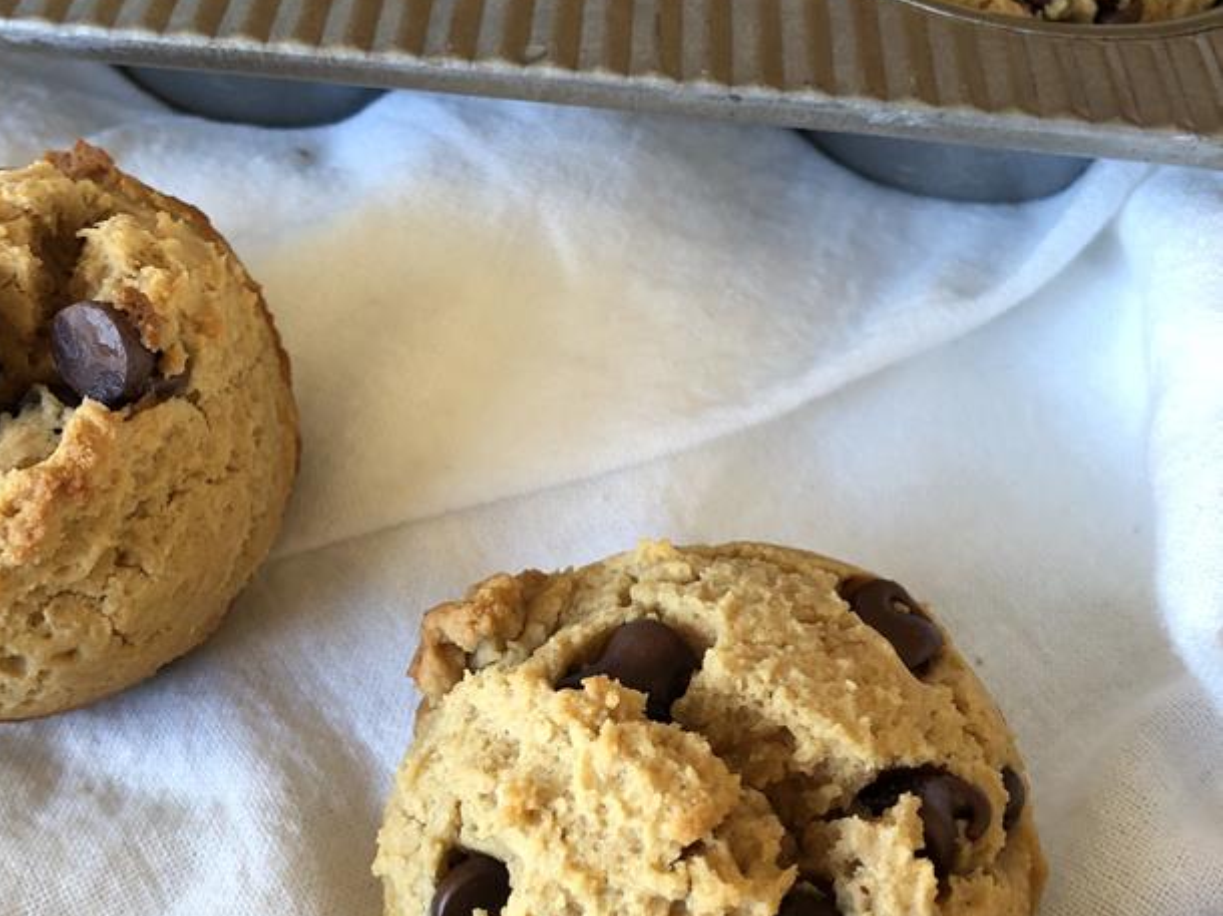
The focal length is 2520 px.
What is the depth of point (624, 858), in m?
0.23
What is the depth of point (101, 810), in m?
0.26
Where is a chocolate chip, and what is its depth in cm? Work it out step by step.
Position in the image: (642, 664)
Endpoints: (568, 672), (696, 666)
Size in pixels = √((696 - 568)² + (672 - 666)²) = 128 px
Actual size ≈ 1.2 cm
Distance = focal length · actual size / size in pixels = 2520 · 1.2 / 128 = 23.6 cm
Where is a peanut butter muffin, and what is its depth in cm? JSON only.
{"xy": [706, 860], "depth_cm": 22.8}
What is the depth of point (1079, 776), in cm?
26.7
